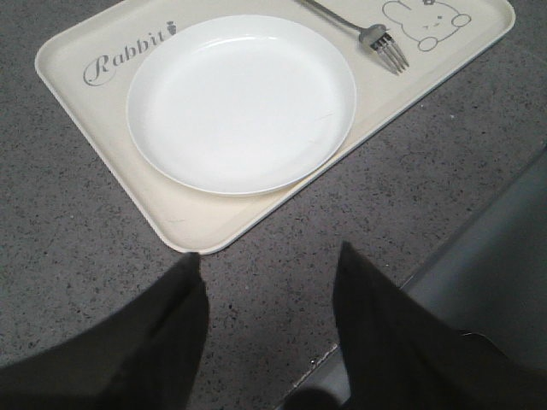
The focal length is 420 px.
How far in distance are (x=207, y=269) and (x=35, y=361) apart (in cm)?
22.4

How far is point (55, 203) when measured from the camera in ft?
1.045

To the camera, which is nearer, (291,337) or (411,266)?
(291,337)

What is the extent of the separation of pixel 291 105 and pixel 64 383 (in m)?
0.311

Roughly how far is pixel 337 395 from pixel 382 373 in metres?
0.181

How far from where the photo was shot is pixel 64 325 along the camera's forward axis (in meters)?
0.275

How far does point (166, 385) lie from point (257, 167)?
0.810 ft

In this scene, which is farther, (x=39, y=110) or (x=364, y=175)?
(x=39, y=110)

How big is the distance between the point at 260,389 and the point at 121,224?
0.150 meters

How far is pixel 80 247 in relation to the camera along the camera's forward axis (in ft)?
0.987

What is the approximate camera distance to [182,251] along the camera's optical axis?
0.949 feet

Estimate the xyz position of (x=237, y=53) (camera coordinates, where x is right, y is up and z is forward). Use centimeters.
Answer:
(-3.4, 12.2, 38.5)

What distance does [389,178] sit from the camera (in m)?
0.319

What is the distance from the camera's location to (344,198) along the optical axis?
31.3 centimetres

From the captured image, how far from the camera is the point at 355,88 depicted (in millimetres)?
341

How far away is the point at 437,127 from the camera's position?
34.0 centimetres

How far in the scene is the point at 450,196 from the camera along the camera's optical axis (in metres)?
0.311

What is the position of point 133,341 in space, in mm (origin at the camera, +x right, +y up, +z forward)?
(-25, -27, 74)

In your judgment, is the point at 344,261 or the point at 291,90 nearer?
the point at 344,261

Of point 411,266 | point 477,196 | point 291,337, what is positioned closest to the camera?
point 291,337

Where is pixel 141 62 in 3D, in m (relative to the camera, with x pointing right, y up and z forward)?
(-0.121, 0.112, 0.384)

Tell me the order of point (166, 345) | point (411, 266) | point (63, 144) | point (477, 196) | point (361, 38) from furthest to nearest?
point (361, 38) → point (63, 144) → point (477, 196) → point (411, 266) → point (166, 345)

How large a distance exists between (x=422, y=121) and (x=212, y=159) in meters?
0.173
